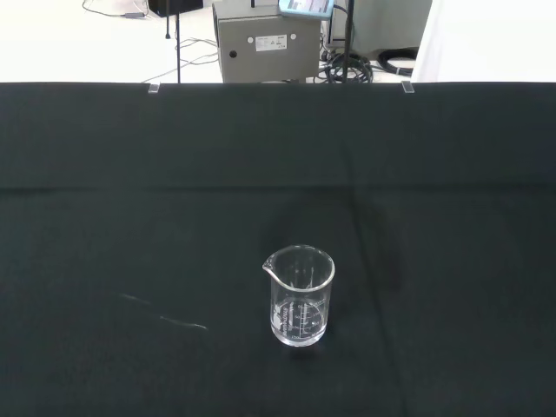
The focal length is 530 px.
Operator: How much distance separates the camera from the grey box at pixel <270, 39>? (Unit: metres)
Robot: Looks like 1.964 metres.
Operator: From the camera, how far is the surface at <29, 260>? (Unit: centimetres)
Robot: It's roughly 68.7 centimetres from the lens.
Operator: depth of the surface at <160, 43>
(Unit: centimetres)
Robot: Roughly 270.5 centimetres.
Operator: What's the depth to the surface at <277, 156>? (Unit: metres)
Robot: That's 0.875 metres.
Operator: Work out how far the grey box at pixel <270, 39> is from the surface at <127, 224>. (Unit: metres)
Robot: About 1.395 metres.
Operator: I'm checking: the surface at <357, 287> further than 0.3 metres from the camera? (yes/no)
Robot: yes
